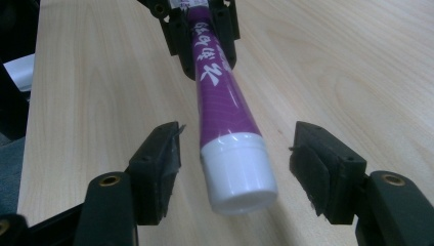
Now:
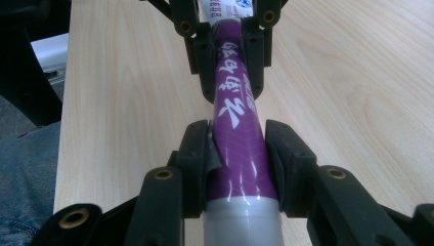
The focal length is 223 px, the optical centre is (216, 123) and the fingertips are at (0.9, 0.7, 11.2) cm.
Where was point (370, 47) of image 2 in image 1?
[337, 30]
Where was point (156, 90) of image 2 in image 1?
[125, 90]
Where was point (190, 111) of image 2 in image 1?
[161, 107]
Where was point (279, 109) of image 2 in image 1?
[251, 96]
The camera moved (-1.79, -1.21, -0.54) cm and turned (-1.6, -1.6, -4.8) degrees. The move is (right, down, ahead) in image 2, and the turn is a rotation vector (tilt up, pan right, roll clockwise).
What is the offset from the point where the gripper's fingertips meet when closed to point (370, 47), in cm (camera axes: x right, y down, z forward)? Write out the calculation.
In image 1: (337, 30)
Lens distortion: small
With the camera's turn undone = (337, 30) rotated by (1.6, 1.6, 4.8) degrees = (355, 32)
Shift in x = 355 - 370 = -15 px
Pixels from centre = 355 - 216 = 139 px
Depth = (focal length × move right - pixels from centre × move ahead) / shift = (223 × (-1.79) - 139 × (-0.54)) / (-15) = (-399.17 - (-75.06)) / (-15) = -324.11 / (-15) = 21.6 cm
Right of the camera = (x - centre x) × depth / focal length = (370 - 216) × 21.6 / 223 = 14.9 cm
Down from the camera = (y - centre y) × depth / focal length = (47 - 123) × 21.6 / 223 = -7.4 cm
Offset = (right, down, depth) - fingertips = (14.9, -7.4, 21.6) - (0.9, 0.7, 11.2) = (14.0, -8.1, 10.4) cm
Between the fingers? no
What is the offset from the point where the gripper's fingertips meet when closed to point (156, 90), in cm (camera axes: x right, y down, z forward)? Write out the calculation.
In image 1: (125, 90)
Lens distortion: small
With the camera's turn undone = (125, 90) rotated by (1.6, 1.6, 4.8) degrees = (135, 77)
Shift in x = 135 - 156 = -21 px
Pixels from centre = 135 - 216 = -81 px
Depth = (focal length × move right - pixels from centre × move ahead) / shift = (223 × (-1.79) - (-81) × (-0.54)) / (-21) = (-399.17 - 43.74) / (-21) = -442.91 / (-21) = 21.1 cm
Right of the camera = (x - centre x) × depth / focal length = (156 - 216) × 21.1 / 223 = -5.7 cm
Down from the camera = (y - centre y) × depth / focal length = (90 - 123) × 21.1 / 223 = -3.1 cm
Offset = (right, down, depth) - fingertips = (-5.7, -3.1, 21.1) - (0.9, 0.7, 11.2) = (-6.6, -3.8, 9.9) cm
Between the fingers? no
